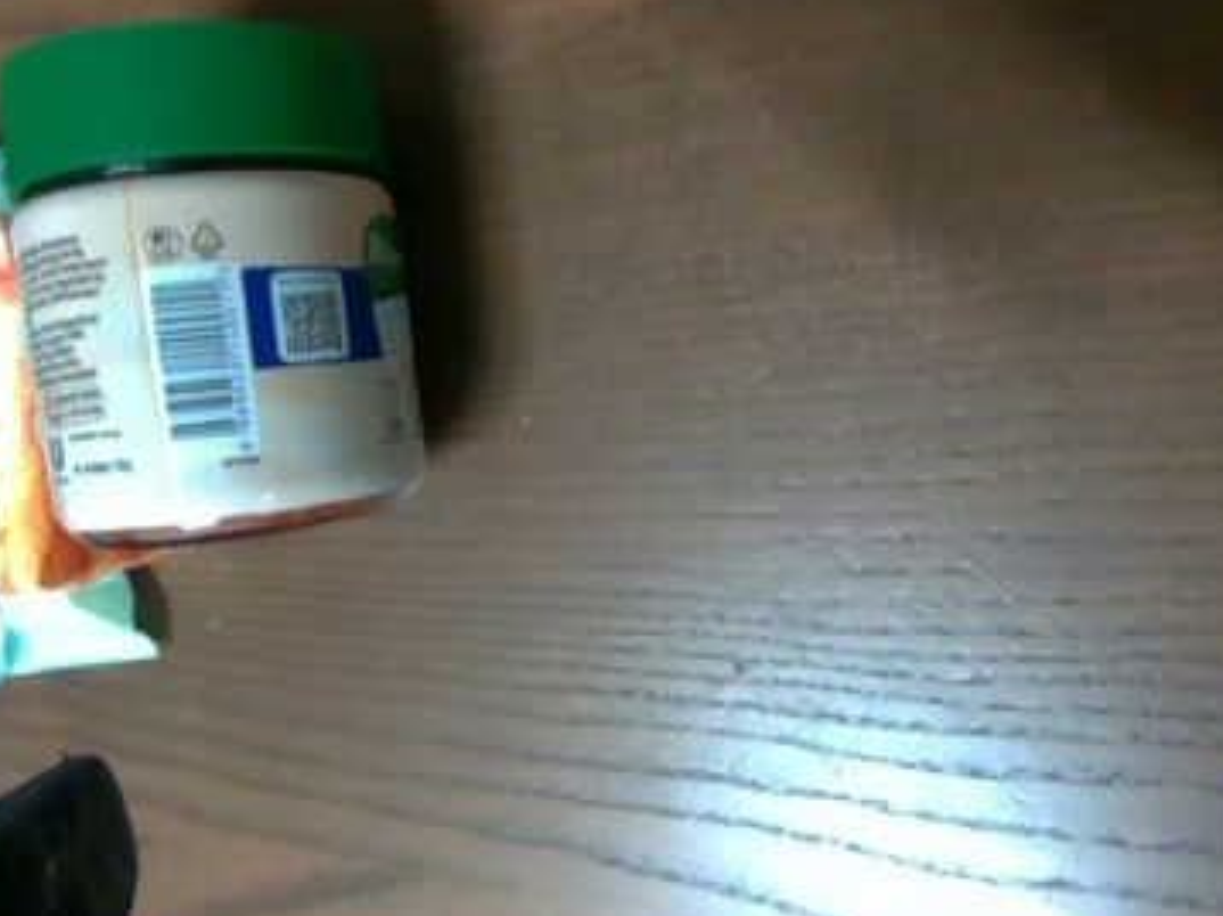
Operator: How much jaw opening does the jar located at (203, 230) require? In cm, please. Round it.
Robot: A grasp on the jar located at (203, 230) requires a jaw opening of about 6 centimetres.
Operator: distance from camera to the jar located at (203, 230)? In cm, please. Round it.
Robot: Along the camera's viewing axis, the jar located at (203, 230) is 18 centimetres out.
